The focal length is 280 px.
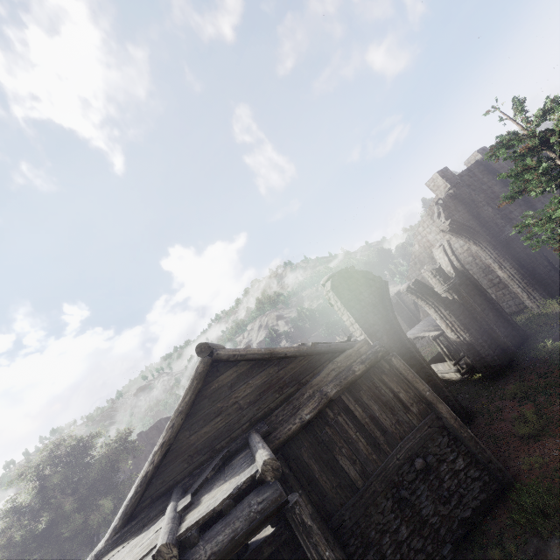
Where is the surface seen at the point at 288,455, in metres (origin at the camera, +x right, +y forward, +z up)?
(0.23, 7.75, -4.86)

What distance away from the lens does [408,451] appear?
7.96 m

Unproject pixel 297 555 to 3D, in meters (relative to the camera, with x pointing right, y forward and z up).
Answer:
(0.44, 6.81, -6.70)

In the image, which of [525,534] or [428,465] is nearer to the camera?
[525,534]

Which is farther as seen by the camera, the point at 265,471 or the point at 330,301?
the point at 330,301

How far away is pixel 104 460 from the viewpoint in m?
19.5

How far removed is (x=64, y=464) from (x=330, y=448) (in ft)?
71.8

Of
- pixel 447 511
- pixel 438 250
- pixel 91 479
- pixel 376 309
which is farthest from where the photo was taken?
pixel 91 479

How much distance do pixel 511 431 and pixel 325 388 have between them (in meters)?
7.11

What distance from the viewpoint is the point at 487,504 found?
7.60 m

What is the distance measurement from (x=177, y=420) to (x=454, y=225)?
1952cm

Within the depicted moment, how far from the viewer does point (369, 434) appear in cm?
807

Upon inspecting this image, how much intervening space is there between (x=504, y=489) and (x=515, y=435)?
96.4 inches

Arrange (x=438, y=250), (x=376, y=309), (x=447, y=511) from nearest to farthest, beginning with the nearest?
(x=447, y=511) → (x=376, y=309) → (x=438, y=250)

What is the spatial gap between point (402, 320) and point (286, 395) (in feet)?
89.6

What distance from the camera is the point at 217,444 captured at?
776 cm

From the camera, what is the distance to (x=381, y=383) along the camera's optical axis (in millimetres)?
8672

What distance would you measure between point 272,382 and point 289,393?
59 centimetres

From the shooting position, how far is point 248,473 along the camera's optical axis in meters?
5.91

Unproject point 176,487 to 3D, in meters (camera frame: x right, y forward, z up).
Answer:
(-2.67, 7.21, -5.35)

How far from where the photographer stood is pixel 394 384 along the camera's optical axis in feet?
28.5

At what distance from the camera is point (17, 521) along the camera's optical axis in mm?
18188

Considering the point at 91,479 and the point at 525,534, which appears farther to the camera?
the point at 91,479
